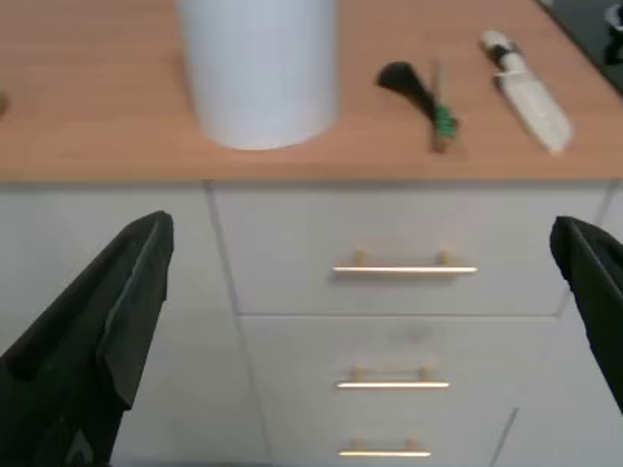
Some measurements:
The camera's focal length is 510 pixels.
Determine whether point (368, 175) or point (452, 336) is closer to the camera. -> point (368, 175)
I want to know how far point (317, 34) is from the camera. Round it. -> about 17 inches
Say the depth of the holder at (254, 50). Round it. -> about 16 inches
Taking point (246, 170) as the closer one, how much farther is point (506, 31)? Round it. -> about 9 inches
What is the distance between the camera and point (432, 81)? Round it. -> about 23 inches
dist the holder at (254, 50) to point (432, 81)? Round it. -> about 10 inches
Using depth, how far is point (506, 31) from point (368, 175)? Round it. -> about 15 inches
